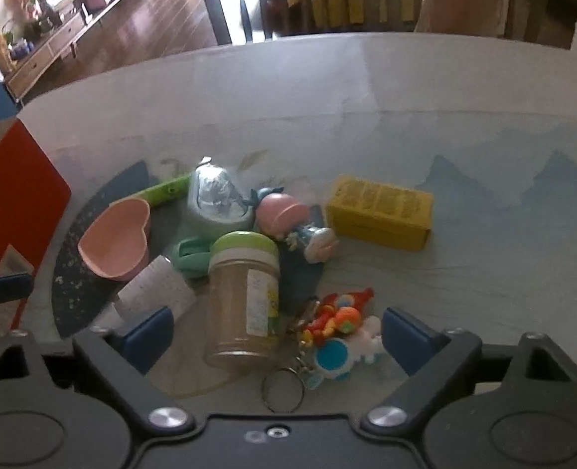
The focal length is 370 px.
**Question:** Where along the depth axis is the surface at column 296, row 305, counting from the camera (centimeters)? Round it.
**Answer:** Roughly 25 centimeters from the viewpoint.

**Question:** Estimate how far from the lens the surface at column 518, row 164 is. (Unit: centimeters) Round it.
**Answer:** It's about 29 centimeters away.

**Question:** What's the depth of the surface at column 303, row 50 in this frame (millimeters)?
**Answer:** 448 millimeters or so.

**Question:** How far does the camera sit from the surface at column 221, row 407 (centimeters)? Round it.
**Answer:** About 22 centimeters from the camera.

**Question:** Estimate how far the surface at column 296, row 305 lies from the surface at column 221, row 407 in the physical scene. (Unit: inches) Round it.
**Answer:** Approximately 3 inches.

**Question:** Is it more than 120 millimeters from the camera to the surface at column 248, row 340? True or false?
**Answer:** true

